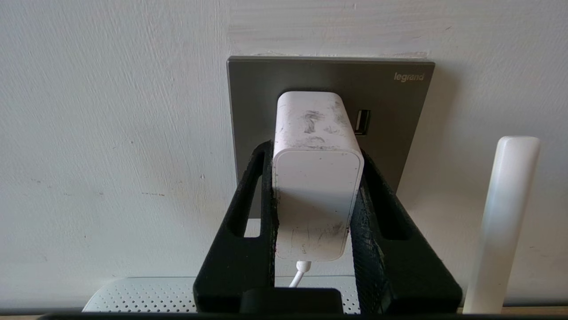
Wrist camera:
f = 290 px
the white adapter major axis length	7.2 centimetres
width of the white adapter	3.0 centimetres
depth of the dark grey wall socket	13.0 centimetres
